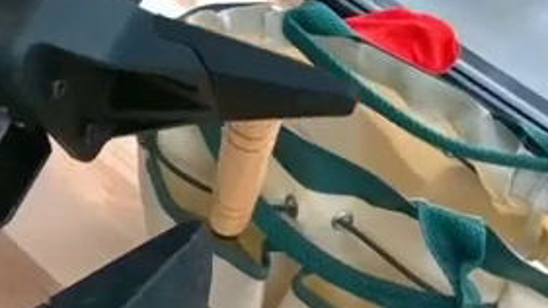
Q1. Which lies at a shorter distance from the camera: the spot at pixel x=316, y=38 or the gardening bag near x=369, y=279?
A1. The gardening bag near x=369, y=279, by the look of it.

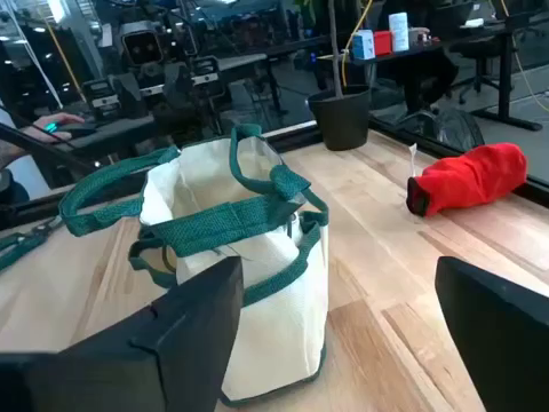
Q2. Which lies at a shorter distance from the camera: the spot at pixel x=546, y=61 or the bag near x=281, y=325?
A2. The bag near x=281, y=325, by the look of it.

